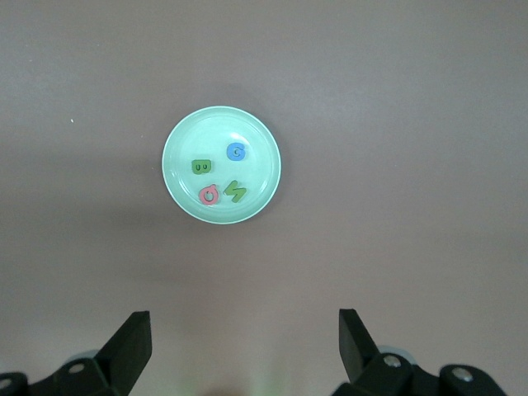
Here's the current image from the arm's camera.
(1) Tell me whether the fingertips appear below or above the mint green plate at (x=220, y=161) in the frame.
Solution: below
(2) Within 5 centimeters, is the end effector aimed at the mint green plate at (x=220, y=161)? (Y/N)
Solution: N
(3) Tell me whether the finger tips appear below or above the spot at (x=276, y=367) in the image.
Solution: above
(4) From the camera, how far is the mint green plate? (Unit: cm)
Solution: 55.4 centimeters
